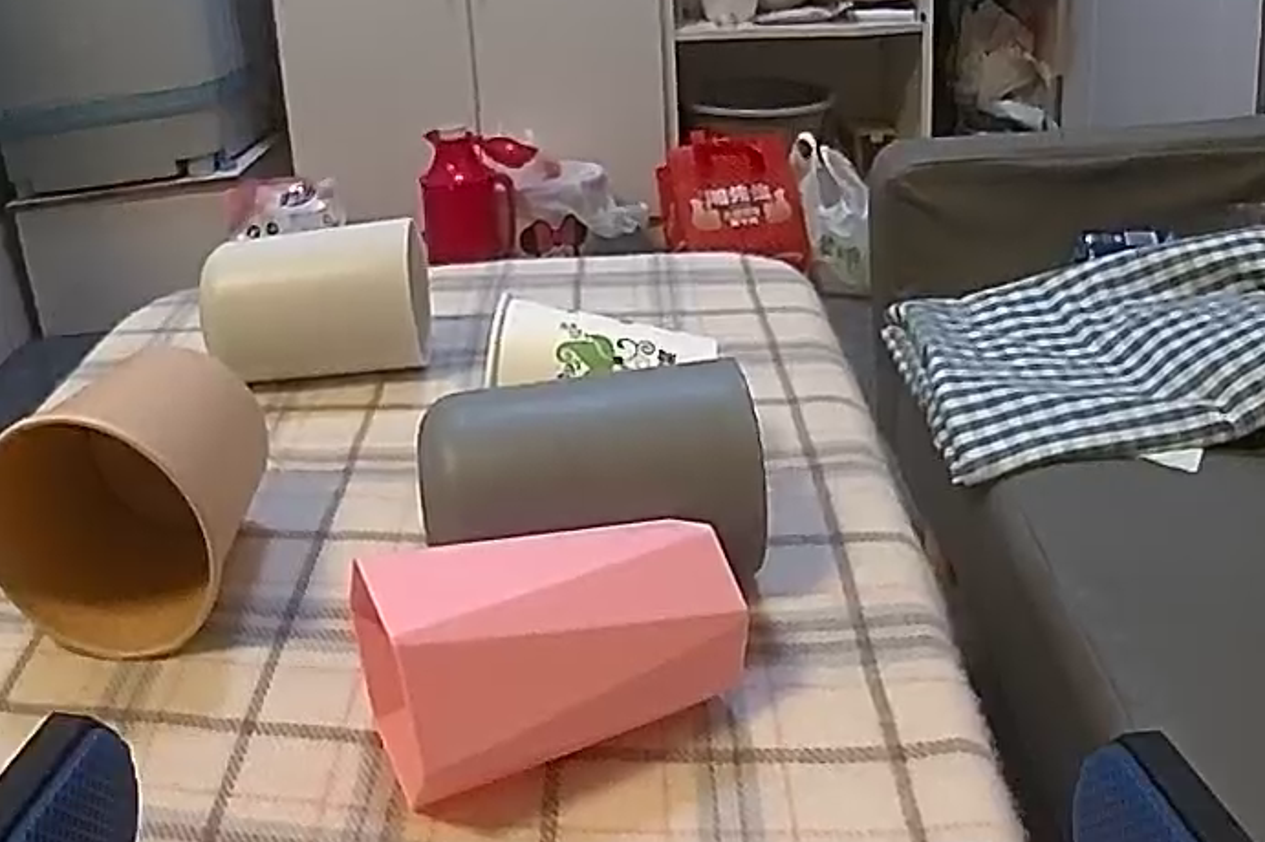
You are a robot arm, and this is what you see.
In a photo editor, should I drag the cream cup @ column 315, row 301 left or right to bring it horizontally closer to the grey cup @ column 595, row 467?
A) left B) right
B) right

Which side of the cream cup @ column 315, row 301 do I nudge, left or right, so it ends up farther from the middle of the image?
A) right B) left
A) right

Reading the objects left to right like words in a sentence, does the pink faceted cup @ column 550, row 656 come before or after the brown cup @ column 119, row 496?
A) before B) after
B) after

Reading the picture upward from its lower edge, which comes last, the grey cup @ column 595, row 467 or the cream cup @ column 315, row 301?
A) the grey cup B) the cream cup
B) the cream cup

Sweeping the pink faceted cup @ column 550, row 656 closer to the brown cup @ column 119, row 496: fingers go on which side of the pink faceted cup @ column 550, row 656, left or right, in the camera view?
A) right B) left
A) right

